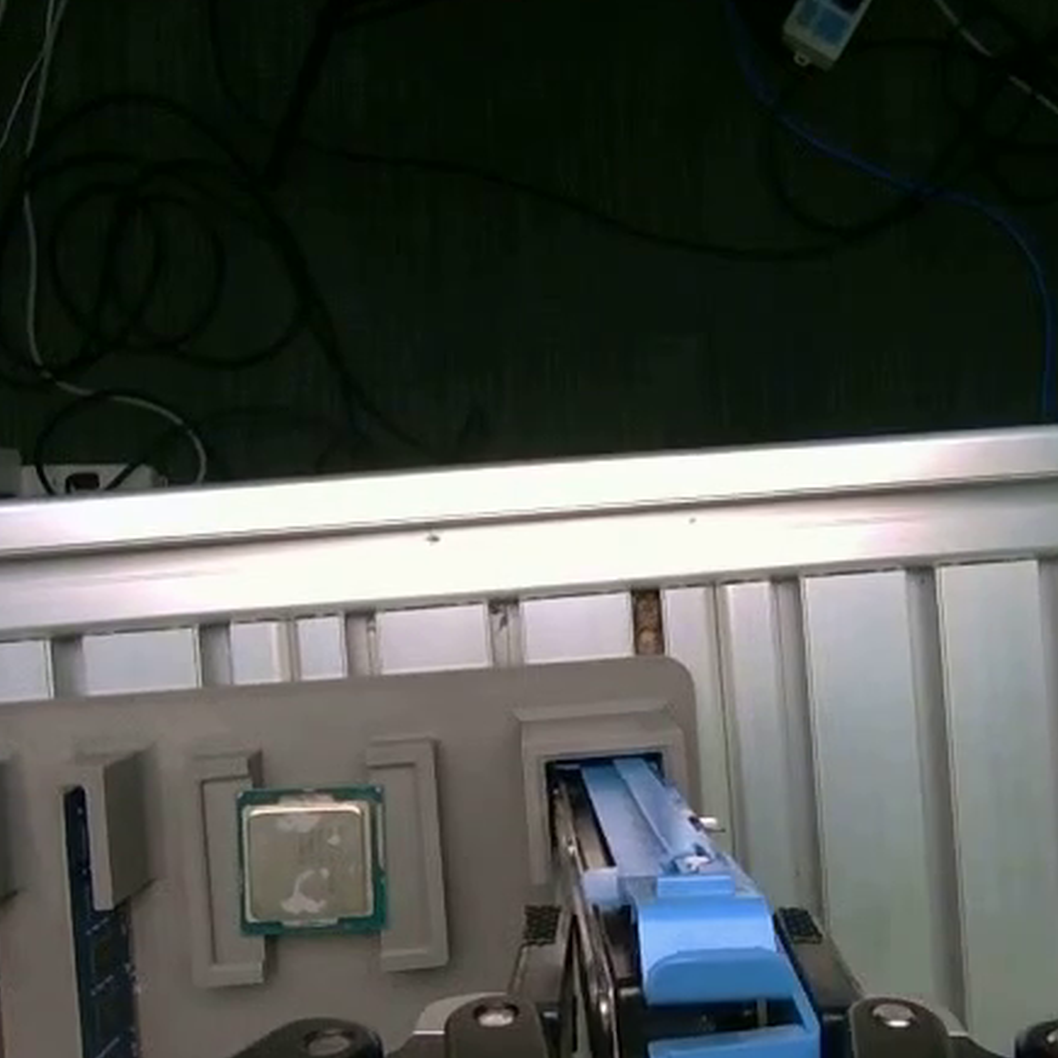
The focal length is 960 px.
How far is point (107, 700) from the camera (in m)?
0.250
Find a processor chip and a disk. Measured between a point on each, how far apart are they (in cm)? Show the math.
Processor chip: pixel (309, 860), depth ≈ 23.9 cm
Disk: pixel (680, 957), depth ≈ 11.3 cm
Difference across the image ≈ 8.9 cm
Depth difference = 23.9 − 11.3 = 12.6 cm
Distance = √(difference across the image² + depth difference²) = √(8.9² + 12.6²) = 15.4 cm
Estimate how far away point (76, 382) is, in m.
1.083
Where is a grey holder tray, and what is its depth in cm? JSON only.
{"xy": [476, 714], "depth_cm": 25.4}
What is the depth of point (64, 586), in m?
0.258
